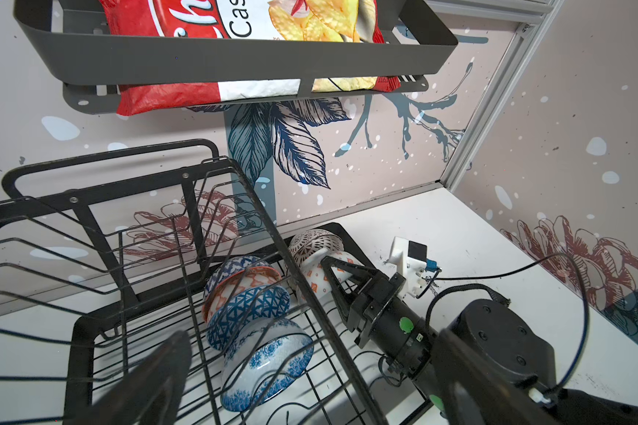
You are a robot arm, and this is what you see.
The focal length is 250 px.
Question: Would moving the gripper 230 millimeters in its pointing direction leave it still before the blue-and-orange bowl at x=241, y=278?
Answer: No.

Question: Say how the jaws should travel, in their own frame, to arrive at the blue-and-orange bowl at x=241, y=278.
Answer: Left by 86 millimeters / down by 141 millimeters / forward by 184 millimeters.

